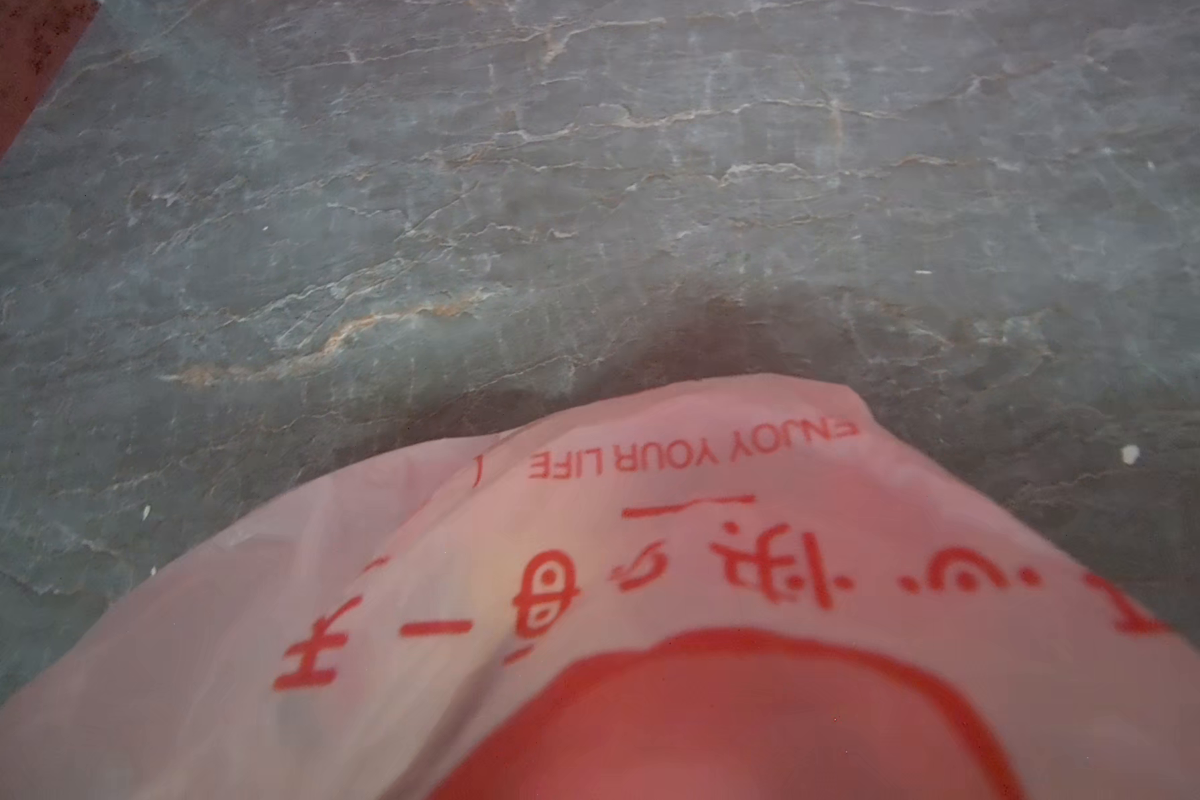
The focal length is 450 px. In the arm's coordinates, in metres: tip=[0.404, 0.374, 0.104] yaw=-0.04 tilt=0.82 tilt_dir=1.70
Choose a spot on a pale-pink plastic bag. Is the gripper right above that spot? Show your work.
Pale-pink plastic bag: at (525, 661)
Going straight down, the gripper lands at: (670, 604)
Error right in the picture ≈ -0.017 m
Error up in the picture ≈ -0.001 m
Picture right, in the arm's axes = (cos(yaw), sin(yaw)) = (cos(-0.04), sin(-0.04)) = (0.999, -0.040)
Picture up, in the arm's axes = (-sin(yaw), cos(yaw)) = (0.040, 0.999)
Move = error right × picture right + error up × picture up = -0.017 × (0.999, -0.040) + (-0.001) × (0.040, 0.999) = (-0.017, 0.000) m
Target = tip + move = (0.404, 0.374) + (-0.017, 0.000) = (0.387, 0.374) m
Distance to move = √((-0.017)² + 0.000²) = 0.017 m
Lined up (within 0.02 m)? 0.017 < 0.02, so yes
